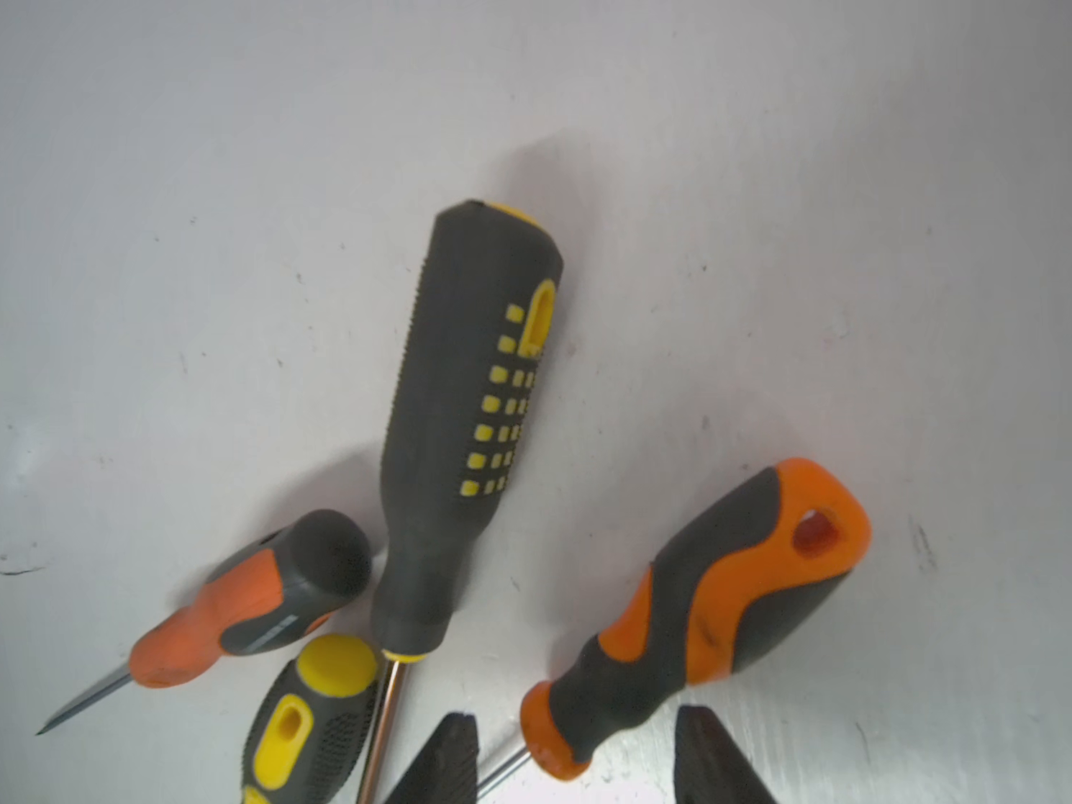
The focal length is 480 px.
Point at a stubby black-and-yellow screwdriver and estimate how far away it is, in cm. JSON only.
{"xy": [493, 265], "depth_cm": 8.8}
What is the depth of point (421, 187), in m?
0.12
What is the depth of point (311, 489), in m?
0.14
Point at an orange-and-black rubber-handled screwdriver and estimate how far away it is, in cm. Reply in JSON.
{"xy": [762, 556], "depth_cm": 8.3}
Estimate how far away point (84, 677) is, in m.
0.17
